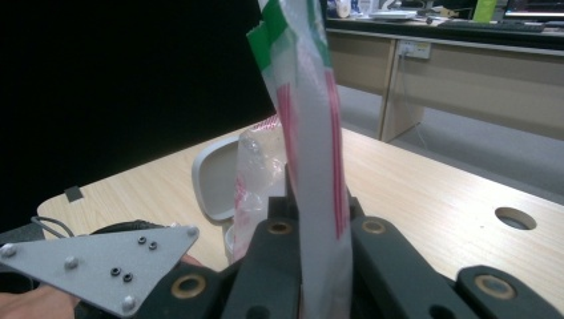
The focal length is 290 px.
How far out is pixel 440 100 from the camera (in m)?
1.66

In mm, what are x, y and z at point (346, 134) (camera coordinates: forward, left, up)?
(675, -151, 57)

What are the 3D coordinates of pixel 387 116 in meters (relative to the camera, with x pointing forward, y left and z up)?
(1.928, -0.709, 0.289)

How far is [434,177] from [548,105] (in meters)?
1.24

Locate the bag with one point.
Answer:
[306, 100]

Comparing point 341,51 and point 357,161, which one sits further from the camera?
point 341,51

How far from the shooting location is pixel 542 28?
1225mm

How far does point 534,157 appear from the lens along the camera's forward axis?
6.098ft

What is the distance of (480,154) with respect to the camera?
190.7 cm

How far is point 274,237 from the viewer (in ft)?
0.24

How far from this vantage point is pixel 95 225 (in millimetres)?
425

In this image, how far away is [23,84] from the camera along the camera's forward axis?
630 millimetres

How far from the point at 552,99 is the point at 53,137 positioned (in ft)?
6.11

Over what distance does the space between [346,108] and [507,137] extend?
1212 millimetres

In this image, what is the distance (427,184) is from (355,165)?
12.9 cm

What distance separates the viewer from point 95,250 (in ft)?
0.48

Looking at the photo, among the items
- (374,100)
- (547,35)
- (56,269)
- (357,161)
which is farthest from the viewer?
(374,100)

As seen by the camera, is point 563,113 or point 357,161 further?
point 563,113
